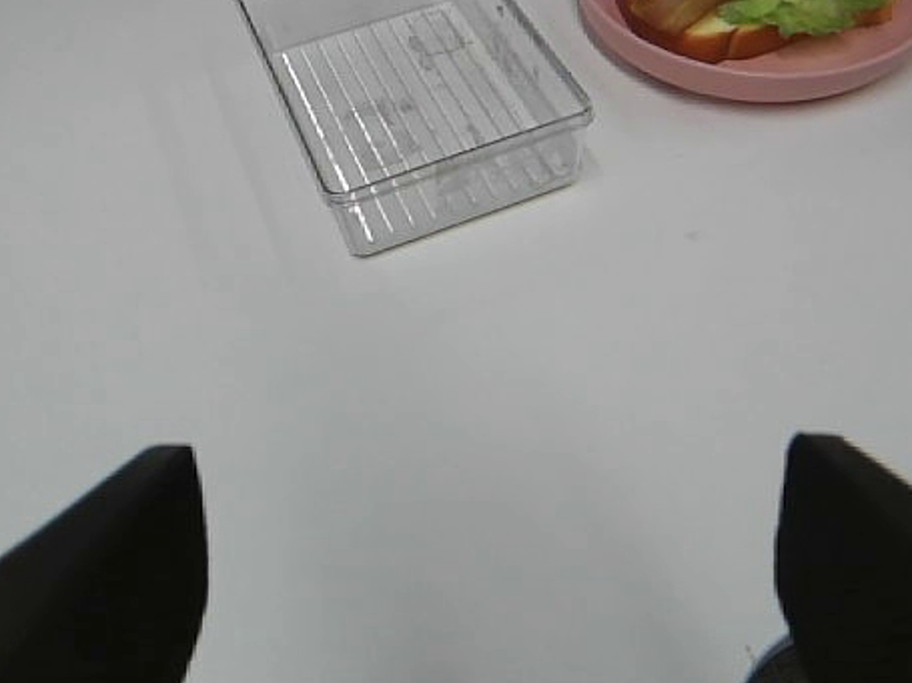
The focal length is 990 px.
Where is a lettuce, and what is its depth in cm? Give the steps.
Pixel: (800, 7)
Edge pixels: (720, 14), (880, 6)
Apparent span = √((880 - 720)² + (14 - 6)²) = 160 px
Actual span ≈ 8.7 cm
Depth = focal length × actual span / apparent span = 990 × 8.7 / 160 = 53.8 cm
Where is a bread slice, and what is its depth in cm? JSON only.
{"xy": [712, 41], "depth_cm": 53.3}
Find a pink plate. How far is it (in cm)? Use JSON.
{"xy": [836, 63], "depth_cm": 53.5}
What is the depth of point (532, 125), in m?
0.526
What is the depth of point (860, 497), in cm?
10.0
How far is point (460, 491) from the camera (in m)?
0.389
